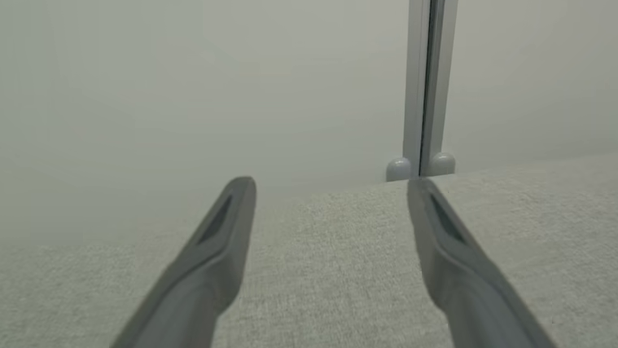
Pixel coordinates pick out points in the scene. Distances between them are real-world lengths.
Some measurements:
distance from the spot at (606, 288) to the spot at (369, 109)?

around 40.8 centimeters

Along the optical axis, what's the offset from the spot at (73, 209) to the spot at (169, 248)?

around -31.7 centimeters

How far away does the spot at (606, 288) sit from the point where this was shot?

around 16.9 centimeters

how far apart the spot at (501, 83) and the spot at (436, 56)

around 11.2 centimeters

